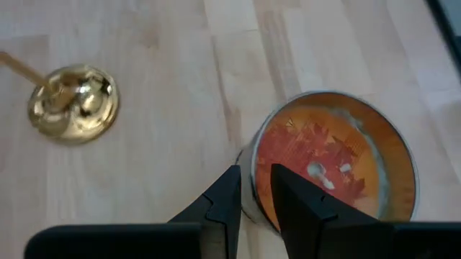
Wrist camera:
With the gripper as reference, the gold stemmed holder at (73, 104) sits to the left.
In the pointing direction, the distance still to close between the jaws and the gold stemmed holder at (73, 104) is 2.8 in.
